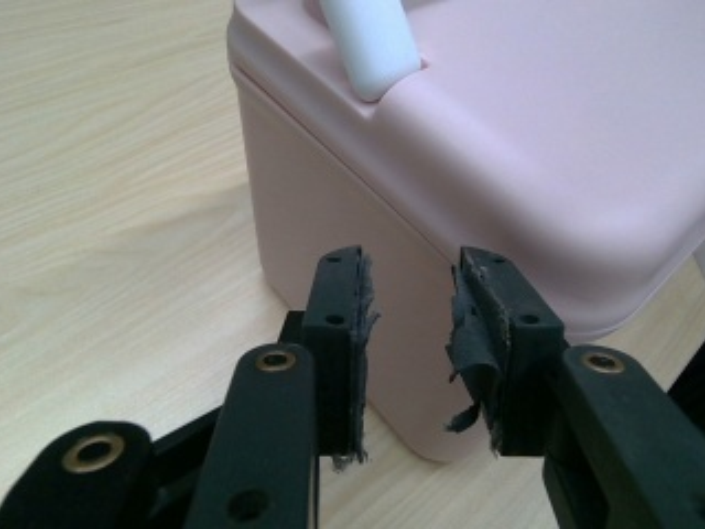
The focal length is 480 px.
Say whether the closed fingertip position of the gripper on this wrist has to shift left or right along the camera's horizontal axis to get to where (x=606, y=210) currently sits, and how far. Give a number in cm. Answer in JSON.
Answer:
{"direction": "right", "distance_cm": 4.1}

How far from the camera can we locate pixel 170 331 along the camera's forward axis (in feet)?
0.783

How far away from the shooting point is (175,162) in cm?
31.5

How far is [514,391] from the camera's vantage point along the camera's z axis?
0.246 ft

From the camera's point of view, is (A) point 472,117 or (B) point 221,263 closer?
(A) point 472,117

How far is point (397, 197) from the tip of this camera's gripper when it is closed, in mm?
28

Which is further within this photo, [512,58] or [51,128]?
[51,128]

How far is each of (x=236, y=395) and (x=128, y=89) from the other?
0.362 metres

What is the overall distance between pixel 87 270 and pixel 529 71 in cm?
23.6

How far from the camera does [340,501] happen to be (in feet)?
0.648

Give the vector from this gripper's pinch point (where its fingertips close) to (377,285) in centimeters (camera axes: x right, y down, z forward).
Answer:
(-0.5, -0.1, 4.7)

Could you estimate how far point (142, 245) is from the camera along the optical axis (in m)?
0.270

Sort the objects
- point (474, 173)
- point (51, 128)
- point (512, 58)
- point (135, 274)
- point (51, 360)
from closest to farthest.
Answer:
point (474, 173) < point (512, 58) < point (51, 360) < point (135, 274) < point (51, 128)

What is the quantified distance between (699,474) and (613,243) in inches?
2.35

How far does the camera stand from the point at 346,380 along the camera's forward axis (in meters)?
0.078

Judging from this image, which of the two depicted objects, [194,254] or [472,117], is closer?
[472,117]

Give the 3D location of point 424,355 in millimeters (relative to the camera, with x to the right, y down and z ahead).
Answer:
(24, 30, 159)

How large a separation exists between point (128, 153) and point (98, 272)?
0.097m

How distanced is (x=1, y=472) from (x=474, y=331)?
20.9 cm

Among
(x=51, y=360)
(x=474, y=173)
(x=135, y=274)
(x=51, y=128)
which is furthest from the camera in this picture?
(x=51, y=128)

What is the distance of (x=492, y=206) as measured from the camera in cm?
10.8

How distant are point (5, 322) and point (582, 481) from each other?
0.857 feet

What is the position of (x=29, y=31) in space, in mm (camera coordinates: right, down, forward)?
(-262, -189, 396)

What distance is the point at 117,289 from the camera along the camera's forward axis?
0.824ft

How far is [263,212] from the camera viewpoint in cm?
20.9

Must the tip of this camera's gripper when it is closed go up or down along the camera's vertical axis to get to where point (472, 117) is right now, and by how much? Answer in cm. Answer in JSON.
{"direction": "up", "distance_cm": 4.2}

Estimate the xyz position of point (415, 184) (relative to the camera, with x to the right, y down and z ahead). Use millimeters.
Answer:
(16, -20, 121)
